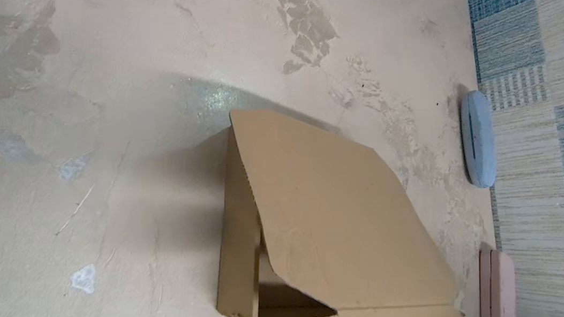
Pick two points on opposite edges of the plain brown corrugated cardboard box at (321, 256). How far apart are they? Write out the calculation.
Physical size ~ 19.1 cm
Edge pixels: (218, 292), (421, 223)
Apparent size = sqrt((421 - 218)**2 + (292 - 223)**2) = 214 px
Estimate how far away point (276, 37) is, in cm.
38.8
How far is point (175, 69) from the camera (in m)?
0.31
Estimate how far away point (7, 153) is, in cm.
22.6
